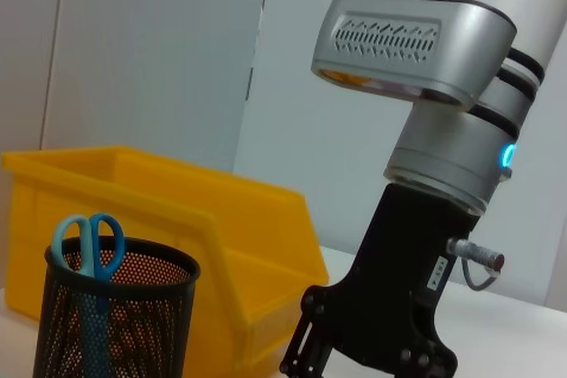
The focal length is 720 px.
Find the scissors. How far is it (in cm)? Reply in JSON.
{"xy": [89, 249], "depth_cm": 39.0}
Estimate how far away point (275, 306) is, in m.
0.480
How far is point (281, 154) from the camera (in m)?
0.932
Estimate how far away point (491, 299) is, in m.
0.791
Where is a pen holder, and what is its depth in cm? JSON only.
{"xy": [113, 346], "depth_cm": 35.7}
